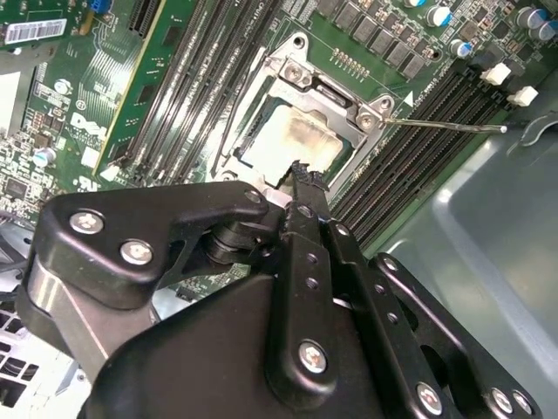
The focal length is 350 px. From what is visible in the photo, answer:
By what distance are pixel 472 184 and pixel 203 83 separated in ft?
0.52

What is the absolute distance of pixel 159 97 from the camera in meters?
0.18

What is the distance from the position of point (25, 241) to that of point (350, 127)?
0.24 m

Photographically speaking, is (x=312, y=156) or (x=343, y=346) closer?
(x=343, y=346)

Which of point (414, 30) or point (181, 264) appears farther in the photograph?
point (414, 30)

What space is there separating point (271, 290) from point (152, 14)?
0.456 feet

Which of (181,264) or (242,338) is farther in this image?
(181,264)

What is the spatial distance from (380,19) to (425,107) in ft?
0.17

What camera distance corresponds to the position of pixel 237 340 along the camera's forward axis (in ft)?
0.22

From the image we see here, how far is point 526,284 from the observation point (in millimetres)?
144

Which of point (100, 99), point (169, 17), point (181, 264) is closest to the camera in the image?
point (181, 264)

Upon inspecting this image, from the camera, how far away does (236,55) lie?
6.69 inches

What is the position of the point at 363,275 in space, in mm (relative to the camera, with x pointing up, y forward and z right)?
(-19, 97, 24)

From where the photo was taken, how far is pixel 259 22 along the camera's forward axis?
0.533ft

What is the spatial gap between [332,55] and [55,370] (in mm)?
265

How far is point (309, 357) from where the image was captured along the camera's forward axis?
62 millimetres

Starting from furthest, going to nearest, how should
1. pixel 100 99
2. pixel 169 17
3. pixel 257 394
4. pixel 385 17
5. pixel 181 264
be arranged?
pixel 100 99
pixel 385 17
pixel 169 17
pixel 181 264
pixel 257 394

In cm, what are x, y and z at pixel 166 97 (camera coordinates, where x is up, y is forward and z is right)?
(5.7, 17.8, -5.8)

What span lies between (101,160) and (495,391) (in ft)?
0.57

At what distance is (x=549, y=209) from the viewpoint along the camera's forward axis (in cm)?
15.0

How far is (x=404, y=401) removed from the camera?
0.206ft

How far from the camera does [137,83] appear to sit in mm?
151

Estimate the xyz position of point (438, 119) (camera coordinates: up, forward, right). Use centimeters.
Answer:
(4.8, 18.7, 8.8)
